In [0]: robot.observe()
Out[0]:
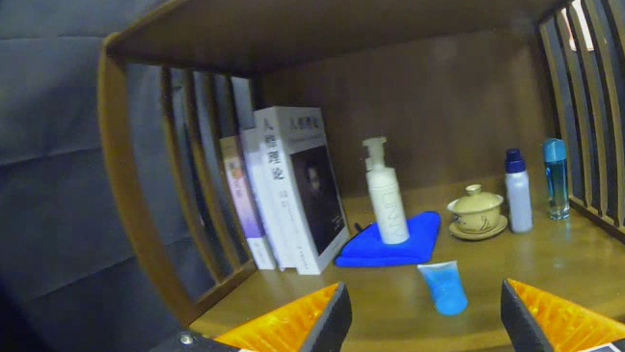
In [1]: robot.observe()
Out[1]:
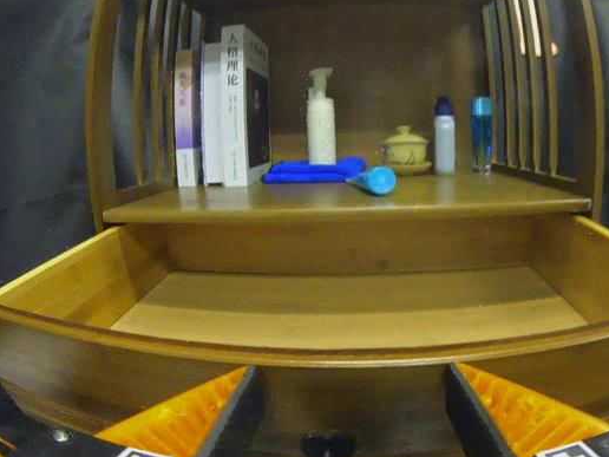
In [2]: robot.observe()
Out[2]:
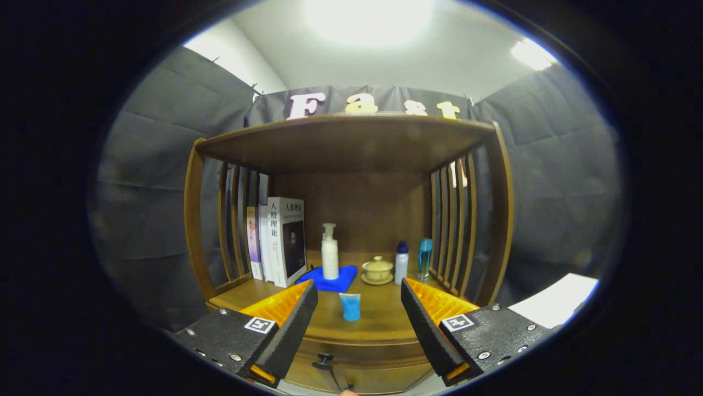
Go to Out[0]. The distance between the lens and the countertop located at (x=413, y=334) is 25.0cm.
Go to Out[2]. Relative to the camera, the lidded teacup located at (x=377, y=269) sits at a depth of 42.1cm.
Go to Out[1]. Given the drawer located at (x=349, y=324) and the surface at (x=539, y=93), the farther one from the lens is the surface at (x=539, y=93).
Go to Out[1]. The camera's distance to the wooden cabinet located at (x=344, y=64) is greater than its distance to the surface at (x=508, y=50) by 14.0cm.
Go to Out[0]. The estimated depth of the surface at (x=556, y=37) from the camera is 33.1cm.
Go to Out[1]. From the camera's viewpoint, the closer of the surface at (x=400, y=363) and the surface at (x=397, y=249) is the surface at (x=400, y=363).
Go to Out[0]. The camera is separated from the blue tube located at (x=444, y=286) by 26.9cm.
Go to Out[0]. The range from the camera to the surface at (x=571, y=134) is 36.3cm.
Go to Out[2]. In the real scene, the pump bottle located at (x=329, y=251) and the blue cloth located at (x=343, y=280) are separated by 9.6cm, point to point.
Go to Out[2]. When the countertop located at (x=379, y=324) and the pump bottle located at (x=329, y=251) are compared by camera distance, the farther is the pump bottle.
